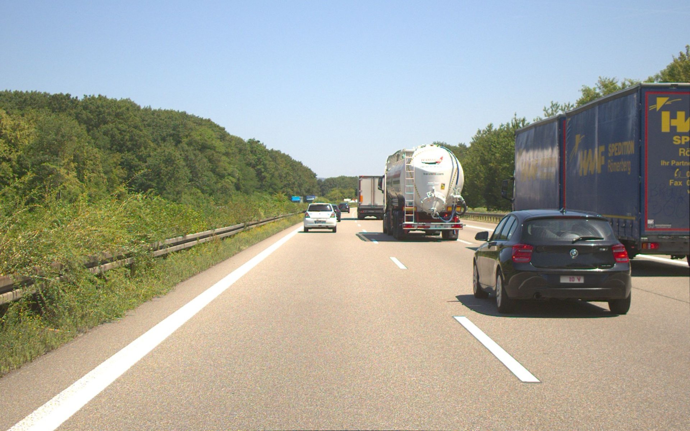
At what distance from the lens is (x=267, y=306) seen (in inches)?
706

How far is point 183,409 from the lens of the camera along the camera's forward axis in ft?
29.5

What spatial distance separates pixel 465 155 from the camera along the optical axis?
46725 millimetres

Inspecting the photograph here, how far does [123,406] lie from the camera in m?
9.10

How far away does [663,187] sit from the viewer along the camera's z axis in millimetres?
24380

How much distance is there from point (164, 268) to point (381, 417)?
501 inches

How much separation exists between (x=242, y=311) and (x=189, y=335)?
301 cm

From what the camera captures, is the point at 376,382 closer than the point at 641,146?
Yes

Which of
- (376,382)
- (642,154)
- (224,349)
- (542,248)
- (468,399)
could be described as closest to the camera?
(468,399)

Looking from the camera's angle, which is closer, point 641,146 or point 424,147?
point 641,146

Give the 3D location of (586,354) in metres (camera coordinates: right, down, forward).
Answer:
(2.47, 1.45, 12.48)

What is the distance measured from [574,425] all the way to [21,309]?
23.3 feet

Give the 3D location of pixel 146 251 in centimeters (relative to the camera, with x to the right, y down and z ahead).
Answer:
(-329, 67, 2060)

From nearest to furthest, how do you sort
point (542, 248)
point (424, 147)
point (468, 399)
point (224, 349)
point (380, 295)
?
1. point (468, 399)
2. point (224, 349)
3. point (542, 248)
4. point (380, 295)
5. point (424, 147)

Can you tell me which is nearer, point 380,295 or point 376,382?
point 376,382

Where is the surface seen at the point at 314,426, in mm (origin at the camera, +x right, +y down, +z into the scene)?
(-186, 1445, 8324)

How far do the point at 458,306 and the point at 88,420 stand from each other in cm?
1009

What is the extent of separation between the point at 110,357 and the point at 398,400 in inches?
144

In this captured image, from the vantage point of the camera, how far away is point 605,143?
2983 centimetres

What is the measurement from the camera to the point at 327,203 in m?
61.4

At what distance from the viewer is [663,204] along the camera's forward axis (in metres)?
24.4

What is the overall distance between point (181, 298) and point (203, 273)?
628 centimetres

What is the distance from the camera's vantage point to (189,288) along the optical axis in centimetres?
2104
